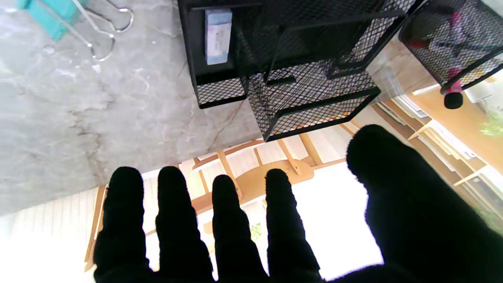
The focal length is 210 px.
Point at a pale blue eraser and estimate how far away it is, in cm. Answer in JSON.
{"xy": [219, 16], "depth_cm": 16.9}
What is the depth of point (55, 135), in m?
0.240
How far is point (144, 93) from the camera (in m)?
0.230
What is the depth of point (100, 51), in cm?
17.2
